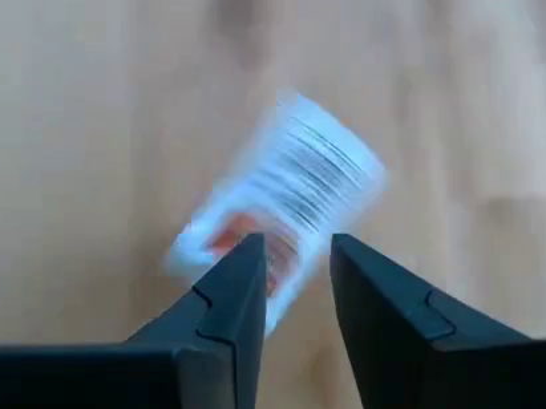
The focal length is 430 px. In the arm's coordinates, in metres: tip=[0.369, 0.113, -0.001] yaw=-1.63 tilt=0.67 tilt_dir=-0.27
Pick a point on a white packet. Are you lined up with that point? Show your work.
White packet: pixel (310, 175)
Spot straight below the gripper: (295, 254)
Offset right in the image ≈ 0.006 m
Offset up in the image ≈ 0.024 m
Image right, in the arm's axes = (cos(yaw), sin(yaw)) = (cos(-1.63), sin(-1.63)) = (-0.059, -0.998)
Image up, in the arm's axes = (-sin(yaw), cos(yaw)) = (0.998, -0.059)
Move = offset right × image right + offset up × image up = 0.006 × (-0.059, -0.998) + 0.024 × (0.998, -0.059) = (0.024, -0.007) m
Goal = tip + move = (0.369, 0.113) + (0.024, -0.007) = (0.393, 0.106) m
Distance to move = √(0.024² + (-0.007)²) = 0.025 m
Lined up (within 0.02 m)? 0.025 ≥ 0.02, so no
